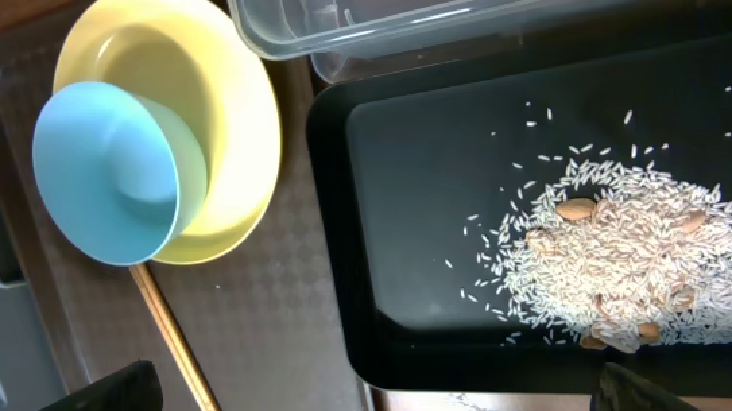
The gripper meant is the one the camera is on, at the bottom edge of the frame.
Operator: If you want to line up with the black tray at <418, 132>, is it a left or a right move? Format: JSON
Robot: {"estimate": "right"}
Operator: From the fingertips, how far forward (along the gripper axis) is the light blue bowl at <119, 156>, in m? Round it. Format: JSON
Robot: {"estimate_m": 0.25}
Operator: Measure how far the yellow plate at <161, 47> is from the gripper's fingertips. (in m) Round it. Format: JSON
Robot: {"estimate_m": 0.30}
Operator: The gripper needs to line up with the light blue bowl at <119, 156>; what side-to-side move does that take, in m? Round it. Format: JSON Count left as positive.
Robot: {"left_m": 0.19}
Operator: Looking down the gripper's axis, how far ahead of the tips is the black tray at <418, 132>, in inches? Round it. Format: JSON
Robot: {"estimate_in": 8}
